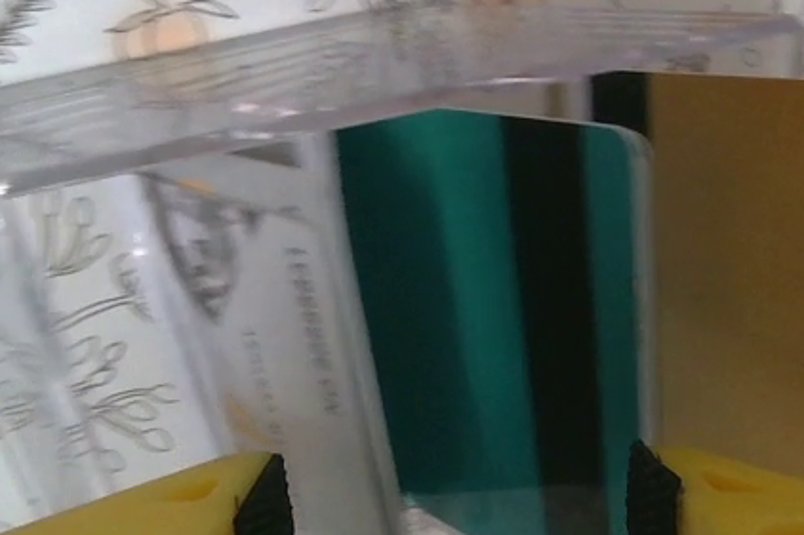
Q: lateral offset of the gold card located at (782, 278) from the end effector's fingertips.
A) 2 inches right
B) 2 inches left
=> A
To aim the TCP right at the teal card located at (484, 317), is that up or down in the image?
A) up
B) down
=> A
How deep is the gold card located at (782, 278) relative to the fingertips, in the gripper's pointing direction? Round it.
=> 1 inch
